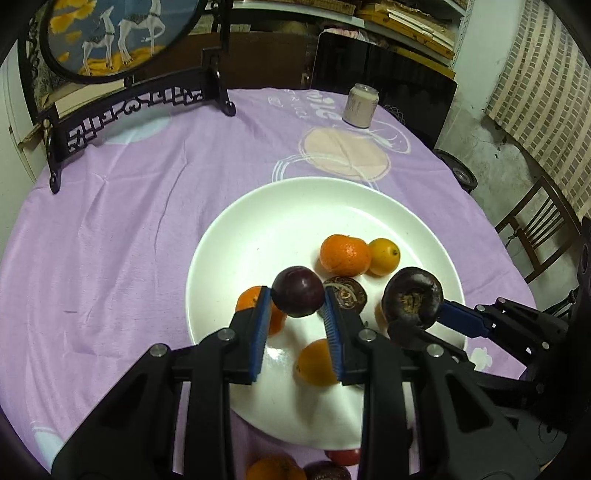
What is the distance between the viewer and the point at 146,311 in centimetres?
15.6

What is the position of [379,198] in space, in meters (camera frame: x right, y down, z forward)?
(0.097, -0.042, 0.247)

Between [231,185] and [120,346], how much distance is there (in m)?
0.215

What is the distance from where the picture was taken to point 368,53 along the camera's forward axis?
31.47 inches

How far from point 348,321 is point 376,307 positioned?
12.3 cm

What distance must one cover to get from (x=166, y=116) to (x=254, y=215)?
1.169 feet

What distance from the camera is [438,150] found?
1190mm

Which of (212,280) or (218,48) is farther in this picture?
(218,48)

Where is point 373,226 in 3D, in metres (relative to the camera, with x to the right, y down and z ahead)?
(0.088, -0.009, 0.246)

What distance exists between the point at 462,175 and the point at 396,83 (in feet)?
2.182

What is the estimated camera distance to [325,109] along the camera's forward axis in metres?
0.472

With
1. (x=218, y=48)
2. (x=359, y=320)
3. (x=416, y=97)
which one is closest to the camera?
(x=359, y=320)

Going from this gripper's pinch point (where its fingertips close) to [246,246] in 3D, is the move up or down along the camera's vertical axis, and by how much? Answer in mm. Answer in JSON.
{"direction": "up", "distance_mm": 24}

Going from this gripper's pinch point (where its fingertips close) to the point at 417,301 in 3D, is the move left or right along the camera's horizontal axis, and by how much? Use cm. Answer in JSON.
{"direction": "right", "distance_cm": 7.7}

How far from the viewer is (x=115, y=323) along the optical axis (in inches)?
5.49

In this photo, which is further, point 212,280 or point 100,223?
point 100,223

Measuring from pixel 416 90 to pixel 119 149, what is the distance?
1402mm

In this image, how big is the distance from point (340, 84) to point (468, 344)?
45.00 inches

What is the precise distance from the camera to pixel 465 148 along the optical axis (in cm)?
112.9

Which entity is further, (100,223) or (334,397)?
(100,223)

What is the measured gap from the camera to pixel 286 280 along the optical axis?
0.361ft

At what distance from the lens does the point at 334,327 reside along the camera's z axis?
0.087 m

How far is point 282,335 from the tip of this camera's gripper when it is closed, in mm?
58

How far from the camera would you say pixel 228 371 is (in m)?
0.062

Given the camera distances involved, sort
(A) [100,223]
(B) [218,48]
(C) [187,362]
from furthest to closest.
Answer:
(B) [218,48] → (A) [100,223] → (C) [187,362]

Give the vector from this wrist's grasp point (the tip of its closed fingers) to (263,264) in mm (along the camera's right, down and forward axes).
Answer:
(-29, -8, 71)

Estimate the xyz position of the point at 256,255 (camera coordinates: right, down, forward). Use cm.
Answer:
(-3.5, 1.9, 20.4)
